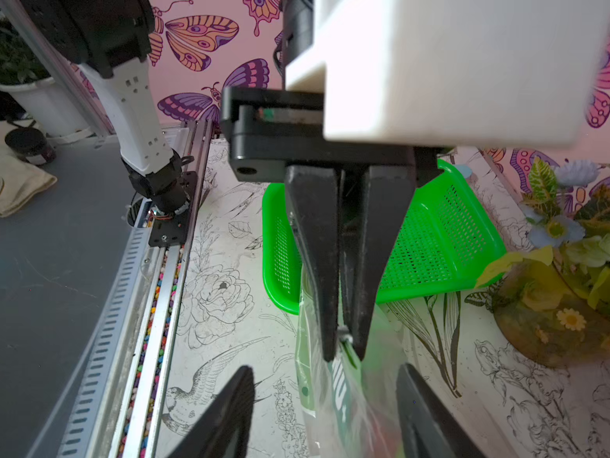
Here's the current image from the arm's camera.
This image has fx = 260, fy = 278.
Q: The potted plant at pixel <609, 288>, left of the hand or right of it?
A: right
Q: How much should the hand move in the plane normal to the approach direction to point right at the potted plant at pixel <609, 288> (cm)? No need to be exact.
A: 32cm right and 10cm down
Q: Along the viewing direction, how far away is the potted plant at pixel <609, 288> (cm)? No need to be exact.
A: 29cm
